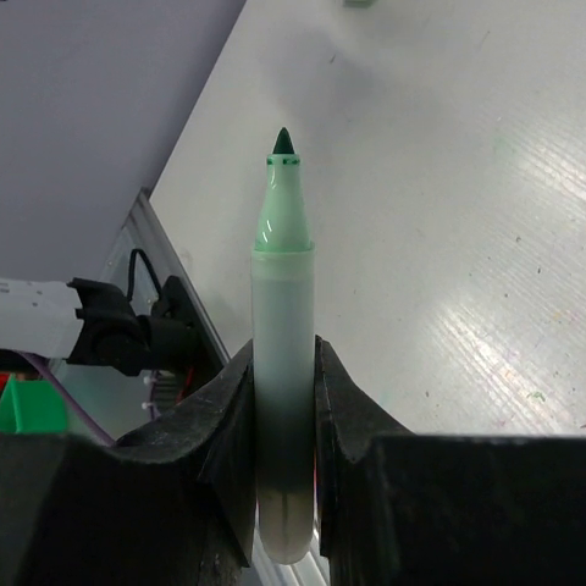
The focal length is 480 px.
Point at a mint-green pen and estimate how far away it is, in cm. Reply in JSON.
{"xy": [281, 256], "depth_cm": 10.0}
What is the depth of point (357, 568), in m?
0.03
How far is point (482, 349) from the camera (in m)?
0.33
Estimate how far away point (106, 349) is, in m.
0.48
